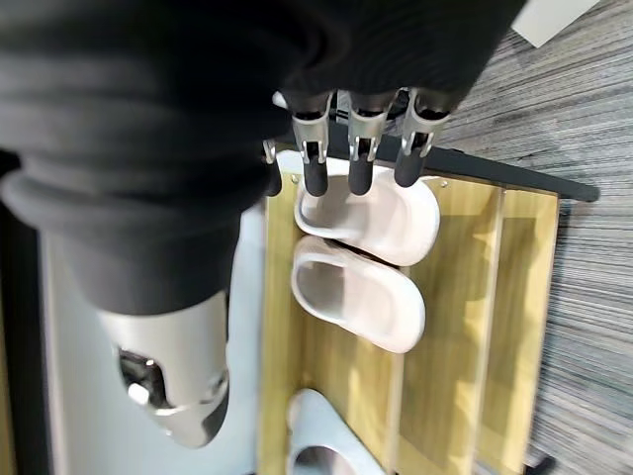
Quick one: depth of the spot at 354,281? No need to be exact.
33 cm
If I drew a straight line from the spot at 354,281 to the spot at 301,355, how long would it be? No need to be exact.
21 cm
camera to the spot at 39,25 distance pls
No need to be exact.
3 cm
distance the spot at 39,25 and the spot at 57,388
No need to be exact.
42 cm
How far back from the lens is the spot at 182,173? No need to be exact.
4 cm
